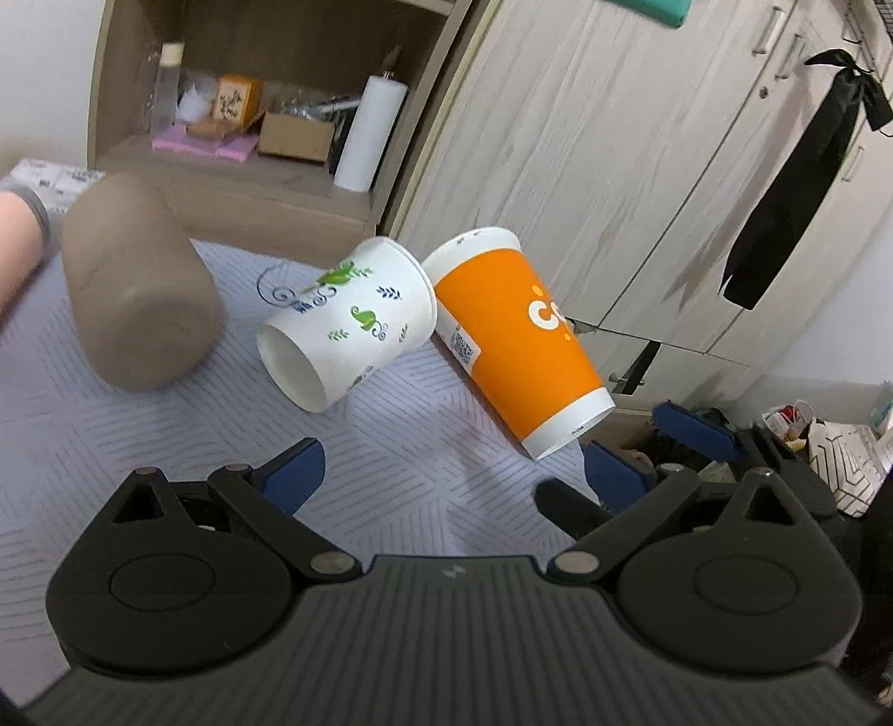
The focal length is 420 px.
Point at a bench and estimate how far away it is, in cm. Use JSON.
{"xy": [391, 447], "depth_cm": 21.3}
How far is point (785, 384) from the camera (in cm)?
92.2
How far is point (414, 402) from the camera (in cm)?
24.2
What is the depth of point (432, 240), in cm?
54.4
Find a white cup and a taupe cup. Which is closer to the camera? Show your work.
White cup: pixel (349, 321), depth: about 18.7 cm
Taupe cup: pixel (140, 285), depth: about 13.1 cm
Compare the depths: 13.1 < 18.7
Closer to the camera: taupe cup
